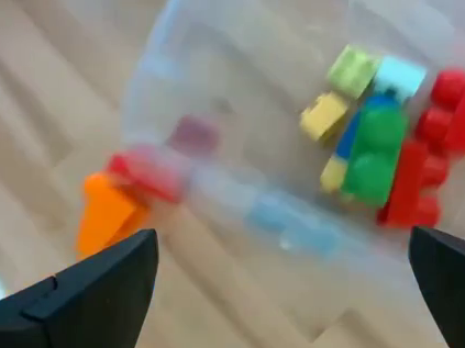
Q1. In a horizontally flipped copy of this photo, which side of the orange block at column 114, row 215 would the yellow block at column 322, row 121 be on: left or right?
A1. left

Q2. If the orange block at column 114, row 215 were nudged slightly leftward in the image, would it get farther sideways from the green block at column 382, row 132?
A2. yes

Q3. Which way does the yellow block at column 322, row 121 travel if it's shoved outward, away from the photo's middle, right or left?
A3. right

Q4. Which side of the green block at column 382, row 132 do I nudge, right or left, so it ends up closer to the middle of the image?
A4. right

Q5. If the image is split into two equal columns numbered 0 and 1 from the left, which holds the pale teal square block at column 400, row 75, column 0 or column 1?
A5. column 1

